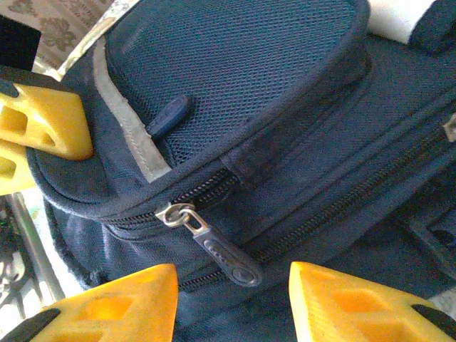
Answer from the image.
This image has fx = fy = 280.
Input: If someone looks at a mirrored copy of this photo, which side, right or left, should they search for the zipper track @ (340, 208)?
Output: Left
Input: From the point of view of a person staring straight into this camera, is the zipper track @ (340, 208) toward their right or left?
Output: Left
